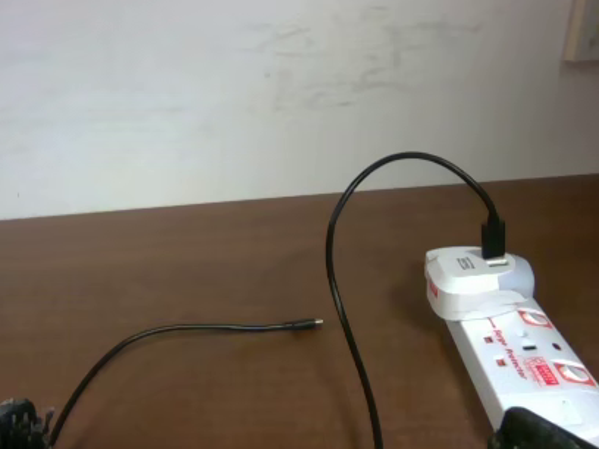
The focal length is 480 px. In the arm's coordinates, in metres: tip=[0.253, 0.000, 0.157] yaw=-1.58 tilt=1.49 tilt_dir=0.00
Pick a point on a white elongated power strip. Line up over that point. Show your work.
White elongated power strip: pixel (529, 371)
Where the gripper would land: below the image
Offset right in the image ≈ 0.142 m
Offset up in the image ≈ 0.152 m
Image right, in the arm's axes = (cos(yaw), sin(yaw)) = (cos(-1.58), sin(-1.58)) = (-0.009, -1.000)
Image up, in the arm's axes = (-sin(yaw), cos(yaw)) = (1.000, -0.009)
Move = offset right × image right + offset up × image up = 0.142 × (-0.009, -1.000) + 0.152 × (1.000, -0.009) = (0.151, -0.143) m
New position = tip + move = (0.253, 0.000) + (0.151, -0.143) = (0.404, -0.143) m
Length of the move = √(0.151² + (-0.143)²) = 0.208 m
Lined up already (within 0.02 m)? 0.208 ≥ 0.02, so no
